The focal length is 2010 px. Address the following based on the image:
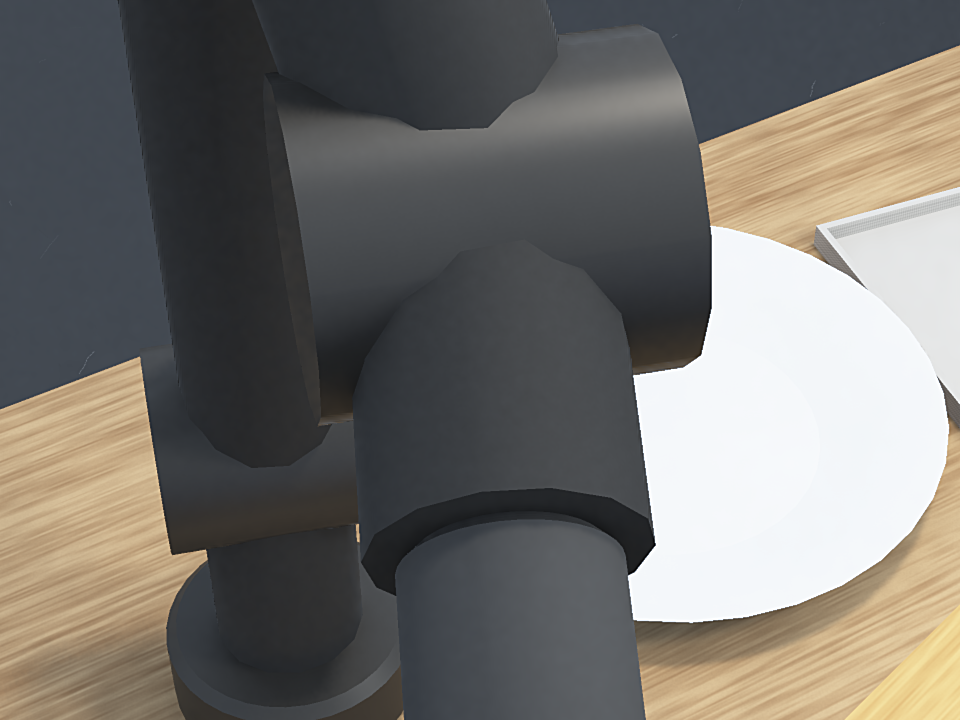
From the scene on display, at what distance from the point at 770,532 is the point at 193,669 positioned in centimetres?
23.3

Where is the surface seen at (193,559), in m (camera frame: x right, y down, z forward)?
(-0.112, 0.078, 0.783)

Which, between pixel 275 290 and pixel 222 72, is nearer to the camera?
pixel 222 72

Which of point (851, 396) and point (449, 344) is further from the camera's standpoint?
point (851, 396)

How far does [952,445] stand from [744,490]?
93 millimetres

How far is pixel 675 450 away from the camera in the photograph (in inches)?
32.19

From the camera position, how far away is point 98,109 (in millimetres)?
2046

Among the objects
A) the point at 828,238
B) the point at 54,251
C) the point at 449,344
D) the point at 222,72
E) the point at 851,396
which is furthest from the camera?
the point at 54,251

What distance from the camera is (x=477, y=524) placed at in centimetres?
33.6

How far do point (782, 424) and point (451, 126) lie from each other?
1.614ft

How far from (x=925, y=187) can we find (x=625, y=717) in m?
0.663

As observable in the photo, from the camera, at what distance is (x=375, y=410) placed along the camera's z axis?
13.89 inches

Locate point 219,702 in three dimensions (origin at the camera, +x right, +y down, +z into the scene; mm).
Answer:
(-90, 118, 693)

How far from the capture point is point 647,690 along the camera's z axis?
2.412ft

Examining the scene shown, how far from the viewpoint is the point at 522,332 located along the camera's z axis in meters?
0.347

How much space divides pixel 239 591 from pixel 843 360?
0.981 feet

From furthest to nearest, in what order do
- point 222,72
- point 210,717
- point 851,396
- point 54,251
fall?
point 54,251
point 851,396
point 210,717
point 222,72

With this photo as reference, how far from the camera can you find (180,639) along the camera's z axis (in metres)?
0.710

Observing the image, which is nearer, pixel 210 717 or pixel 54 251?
pixel 210 717

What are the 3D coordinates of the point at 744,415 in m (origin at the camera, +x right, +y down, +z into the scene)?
(0.110, 0.023, 0.832)

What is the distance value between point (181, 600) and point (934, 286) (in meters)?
0.371

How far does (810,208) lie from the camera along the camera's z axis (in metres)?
0.936

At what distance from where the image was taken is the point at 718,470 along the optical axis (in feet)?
2.655
